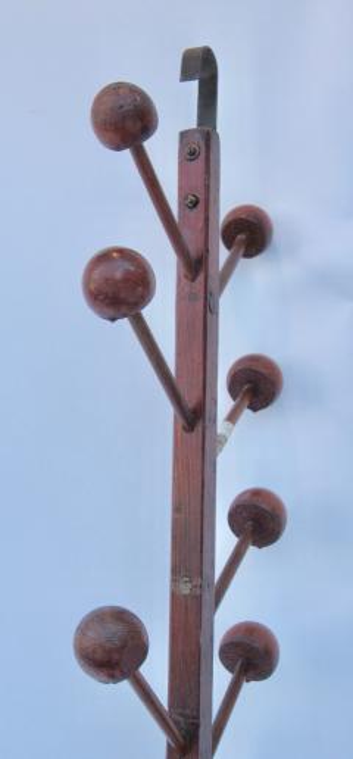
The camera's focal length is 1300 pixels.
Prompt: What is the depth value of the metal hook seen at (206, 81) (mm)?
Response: 956

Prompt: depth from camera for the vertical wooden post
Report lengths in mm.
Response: 927

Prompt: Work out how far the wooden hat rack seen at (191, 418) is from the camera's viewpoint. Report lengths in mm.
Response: 927

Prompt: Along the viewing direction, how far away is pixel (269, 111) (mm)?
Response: 1111

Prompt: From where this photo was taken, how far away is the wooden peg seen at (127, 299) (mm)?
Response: 816

